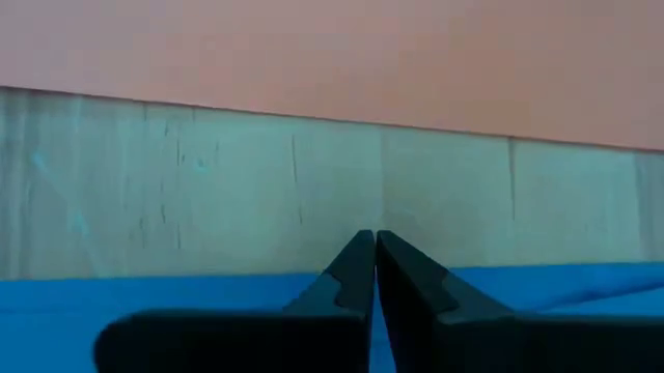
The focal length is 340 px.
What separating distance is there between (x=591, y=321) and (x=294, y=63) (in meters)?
0.110

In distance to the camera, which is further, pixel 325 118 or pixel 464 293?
pixel 325 118

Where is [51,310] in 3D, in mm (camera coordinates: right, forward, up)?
(-90, 105, -38)

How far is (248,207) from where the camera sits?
0.377 ft

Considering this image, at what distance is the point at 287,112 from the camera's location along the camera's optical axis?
0.118 meters

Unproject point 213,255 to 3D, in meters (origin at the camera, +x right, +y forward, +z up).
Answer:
(-0.041, 0.113, -0.022)

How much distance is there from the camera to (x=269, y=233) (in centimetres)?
11.5

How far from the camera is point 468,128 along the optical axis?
0.406 ft

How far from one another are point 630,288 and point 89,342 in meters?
0.189

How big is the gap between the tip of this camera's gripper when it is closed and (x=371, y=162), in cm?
3.1

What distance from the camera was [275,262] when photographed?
114 mm

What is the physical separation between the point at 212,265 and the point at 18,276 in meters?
0.059

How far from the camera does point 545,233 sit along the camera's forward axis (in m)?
0.123

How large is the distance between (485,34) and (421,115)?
0.041m

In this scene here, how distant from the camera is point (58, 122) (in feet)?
0.357

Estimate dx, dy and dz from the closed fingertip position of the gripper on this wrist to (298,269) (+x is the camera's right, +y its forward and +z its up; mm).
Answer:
(-23, 5, -8)

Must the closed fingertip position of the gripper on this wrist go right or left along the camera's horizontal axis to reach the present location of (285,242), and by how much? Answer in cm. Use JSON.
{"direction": "left", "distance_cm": 2.7}

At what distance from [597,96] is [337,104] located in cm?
10.1

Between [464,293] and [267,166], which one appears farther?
[267,166]

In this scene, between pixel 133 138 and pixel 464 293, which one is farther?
pixel 133 138

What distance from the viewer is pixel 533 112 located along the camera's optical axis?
126 millimetres

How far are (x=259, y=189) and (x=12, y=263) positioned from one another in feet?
0.263

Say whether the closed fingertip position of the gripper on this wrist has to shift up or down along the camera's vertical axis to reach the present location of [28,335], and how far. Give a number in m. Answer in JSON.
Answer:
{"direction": "down", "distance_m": 0.026}

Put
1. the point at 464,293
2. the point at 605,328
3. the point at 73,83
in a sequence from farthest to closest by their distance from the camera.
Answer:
the point at 73,83 > the point at 464,293 > the point at 605,328

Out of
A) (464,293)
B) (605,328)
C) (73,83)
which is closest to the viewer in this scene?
(605,328)

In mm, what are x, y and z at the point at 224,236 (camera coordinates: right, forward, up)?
(-37, 114, -16)

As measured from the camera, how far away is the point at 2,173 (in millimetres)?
105
